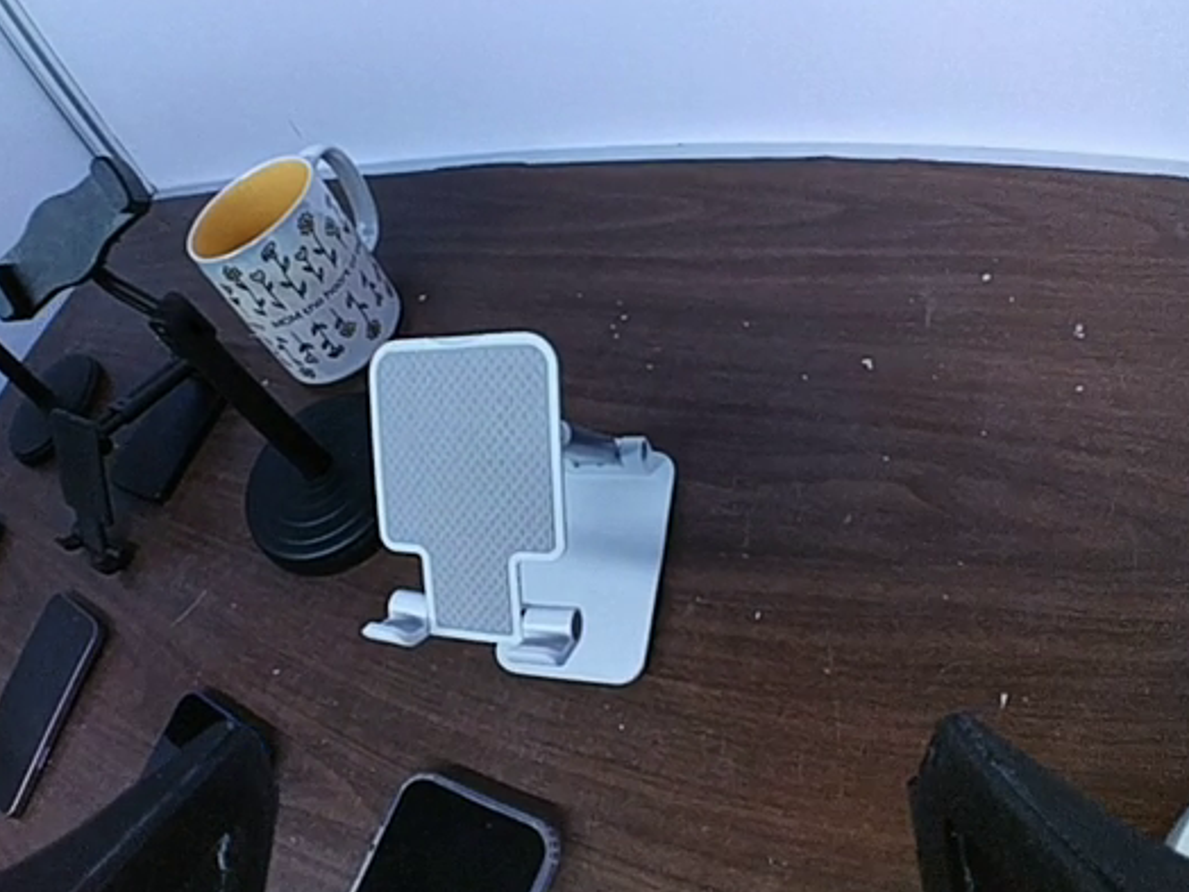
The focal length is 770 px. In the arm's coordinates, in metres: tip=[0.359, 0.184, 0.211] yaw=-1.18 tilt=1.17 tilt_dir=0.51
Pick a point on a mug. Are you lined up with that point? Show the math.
Mug: at (291, 289)
Going straight down, the gripper lands at: (759, 868)
Gap right in the image ≈ -0.201 m
Gap up in the image ≈ 0.282 m
Image right, in the arm's axes = (cos(yaw), sin(yaw)) = (cos(-1.18), sin(-1.18)) = (0.381, -0.925)
Image up, in the arm's axes = (-sin(yaw), cos(yaw)) = (0.925, 0.381)
Move = gap right · image right + gap up · image up = -0.201 · (0.381, -0.925) + 0.282 · (0.925, 0.381) = (0.184, 0.293) m
Goal = tip + move = (0.359, 0.184) + (0.184, 0.293) = (0.543, 0.477) m
Length of the move = √(0.184² + 0.293²) = 0.346 m
Lined up (within 0.02 m)? 0.346 ≥ 0.02, so no
